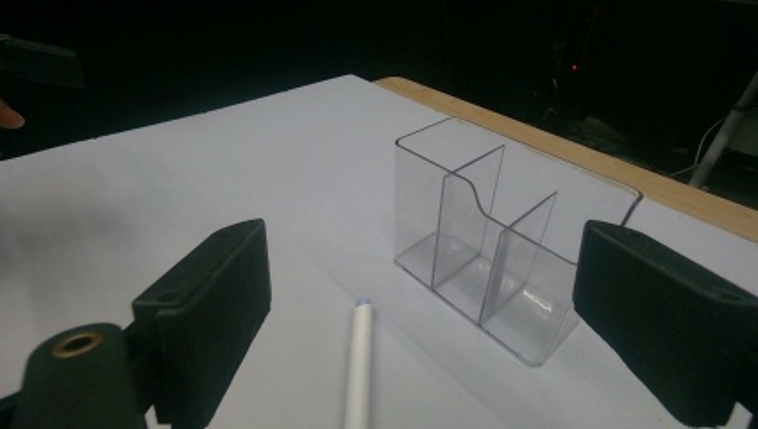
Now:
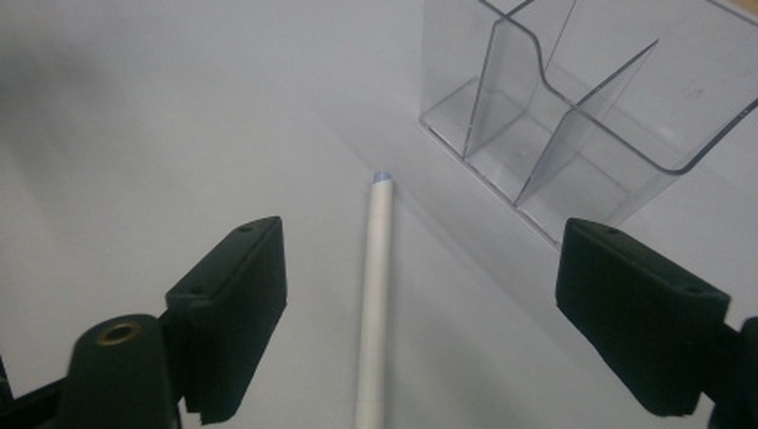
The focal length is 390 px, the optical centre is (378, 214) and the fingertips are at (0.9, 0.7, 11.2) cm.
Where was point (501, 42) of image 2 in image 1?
[450, 189]
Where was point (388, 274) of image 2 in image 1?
[370, 383]
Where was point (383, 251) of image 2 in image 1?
[365, 362]
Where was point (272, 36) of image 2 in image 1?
[273, 201]
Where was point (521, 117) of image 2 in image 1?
[476, 258]
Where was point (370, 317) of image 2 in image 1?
[354, 415]
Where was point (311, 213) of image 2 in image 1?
[298, 335]
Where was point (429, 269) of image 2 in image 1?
[408, 381]
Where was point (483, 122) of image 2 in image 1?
[445, 259]
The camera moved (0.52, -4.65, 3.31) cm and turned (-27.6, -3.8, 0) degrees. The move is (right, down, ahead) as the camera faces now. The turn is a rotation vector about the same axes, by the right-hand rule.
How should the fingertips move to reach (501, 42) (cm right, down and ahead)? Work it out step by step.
Same point in image 1: (450, 189)
Lens distortion: small
Corrected for the turn = (450, 189) rotated by (27.6, 3.8, 0) degrees = (492, -25)
Parallax in y = -25 - 42 = -67 px
Pixels from centre = -25 - 214 = -239 px
Depth = (focal length * move down - pixels from centre * move ahead) / parallax = (390 * (-4.65) - (-239) * 3.31) / (-67) = (-1813.5 - (-791.09)) / (-67) = -1022.41 / (-67) = 15.3 cm
Right of the camera = (x - centre x) * depth / focal length = (501 - 378) * 15.3 / 390 = 4.8 cm
Down from the camera = (y - centre y) * depth / focal length = (42 - 214) * 15.3 / 390 = -6.7 cm
Offset = (right, down, depth) - fingertips = (4.8, -6.7, 15.3) - (0.9, 0.7, 11.2) = (3.9, -7.4, 4.1) cm
Between the fingers? no
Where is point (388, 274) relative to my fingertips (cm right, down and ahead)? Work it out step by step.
Same point in image 1: (370, 383)
Lens distortion: small
Corrected for the turn = (370, 383) rotated by (27.6, 3.8, 0) degrees = (396, 186)
Parallax in y = 186 - 274 = -88 px
Pixels from centre = 186 - 214 = -28 px
Depth = (focal length * move down - pixels from centre * move ahead) / parallax = (390 * (-4.65) - (-28) * 3.31) / (-88) = (-1813.5 - (-92.68)) / (-88) = -1720.82 / (-88) = 19.6 cm
Right of the camera = (x - centre x) * depth / focal length = (388 - 378) * 19.6 / 390 = 0.5 cm
Down from the camera = (y - centre y) * depth / focal length = (274 - 214) * 19.6 / 390 = 3.0 cm
Offset = (right, down, depth) - fingertips = (0.5, 3.0, 19.6) - (0.9, 0.7, 11.2) = (-0.4, 2.3, 8.4) cm
Between the fingers? no
